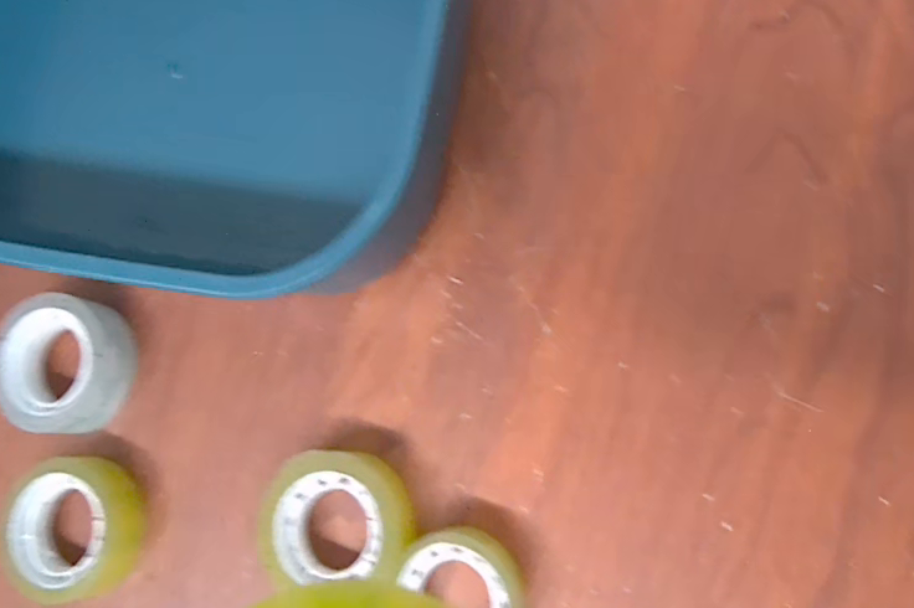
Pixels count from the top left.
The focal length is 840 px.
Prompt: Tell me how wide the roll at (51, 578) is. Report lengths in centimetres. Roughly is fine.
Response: Roughly 5 centimetres.

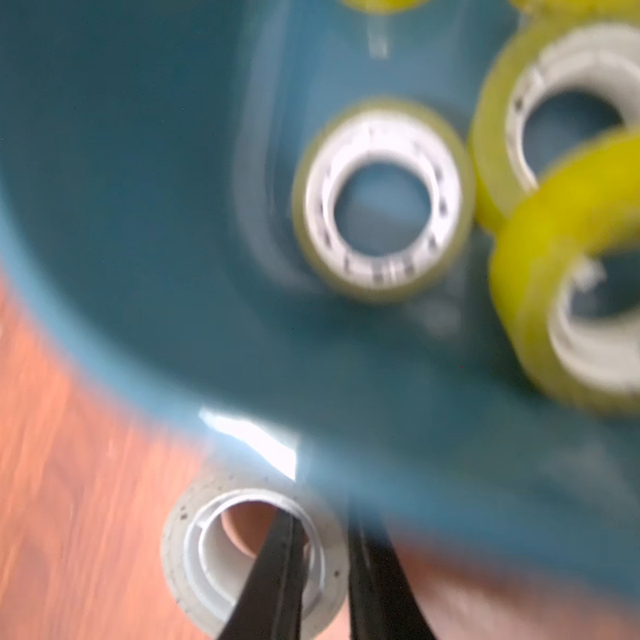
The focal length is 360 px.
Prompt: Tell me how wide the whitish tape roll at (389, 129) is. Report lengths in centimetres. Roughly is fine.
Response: Roughly 4 centimetres.

